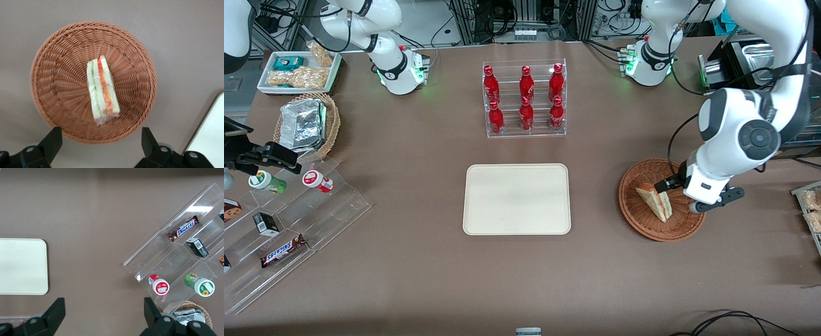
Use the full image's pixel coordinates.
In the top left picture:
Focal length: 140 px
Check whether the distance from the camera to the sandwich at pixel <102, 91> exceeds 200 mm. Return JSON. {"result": true}
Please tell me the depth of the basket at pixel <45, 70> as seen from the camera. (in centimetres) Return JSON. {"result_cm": 32.8}
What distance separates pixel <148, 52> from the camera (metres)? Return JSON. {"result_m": 0.341}
